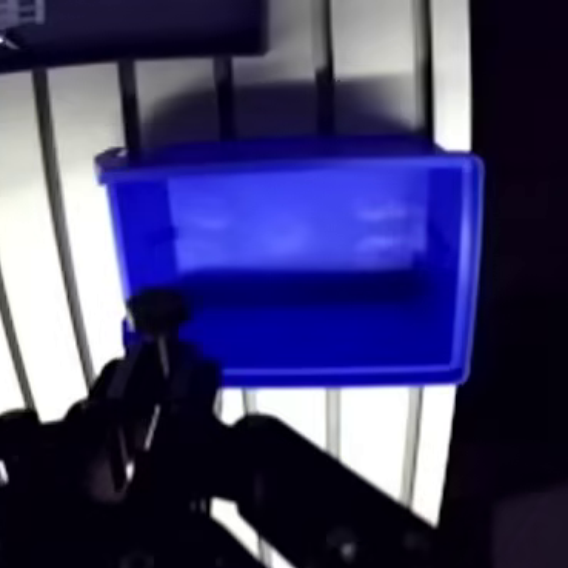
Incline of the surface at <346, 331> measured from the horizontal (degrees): 86
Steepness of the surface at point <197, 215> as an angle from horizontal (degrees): 0
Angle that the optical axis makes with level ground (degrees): 68
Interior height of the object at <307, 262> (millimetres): 74
